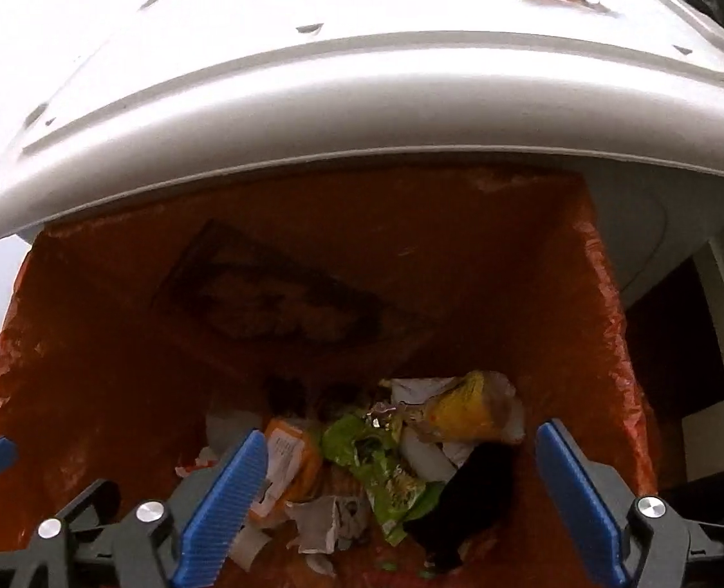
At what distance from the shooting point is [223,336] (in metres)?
0.326

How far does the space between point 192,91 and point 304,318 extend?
174 mm

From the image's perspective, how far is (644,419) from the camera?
0.343ft

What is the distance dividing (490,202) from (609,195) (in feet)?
0.230

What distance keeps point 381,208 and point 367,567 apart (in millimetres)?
336

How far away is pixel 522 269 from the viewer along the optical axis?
0.658 feet

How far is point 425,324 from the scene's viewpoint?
0.275 meters

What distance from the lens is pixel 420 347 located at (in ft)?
1.008

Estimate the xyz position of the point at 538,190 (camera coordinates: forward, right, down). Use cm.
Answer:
(16.1, 7.8, -4.8)

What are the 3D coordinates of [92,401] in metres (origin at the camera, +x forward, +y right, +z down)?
(0.251, -0.215, 0.078)

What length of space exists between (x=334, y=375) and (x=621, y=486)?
0.327 m

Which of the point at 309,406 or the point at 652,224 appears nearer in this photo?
the point at 652,224

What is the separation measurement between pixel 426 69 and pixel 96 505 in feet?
0.667

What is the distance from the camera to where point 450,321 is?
0.267 meters

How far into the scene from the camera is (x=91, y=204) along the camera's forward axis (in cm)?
16.3

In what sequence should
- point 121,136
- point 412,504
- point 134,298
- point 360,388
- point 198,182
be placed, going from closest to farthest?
1. point 121,136
2. point 198,182
3. point 134,298
4. point 412,504
5. point 360,388

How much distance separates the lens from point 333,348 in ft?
1.062

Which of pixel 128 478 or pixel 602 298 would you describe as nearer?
pixel 602 298

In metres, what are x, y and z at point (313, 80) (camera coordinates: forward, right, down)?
(0.134, -0.020, -0.081)

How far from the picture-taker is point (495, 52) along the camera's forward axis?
14.1 centimetres

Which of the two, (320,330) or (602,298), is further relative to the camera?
(320,330)

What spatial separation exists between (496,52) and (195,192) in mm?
155

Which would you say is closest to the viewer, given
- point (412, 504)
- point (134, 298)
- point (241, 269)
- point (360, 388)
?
point (241, 269)
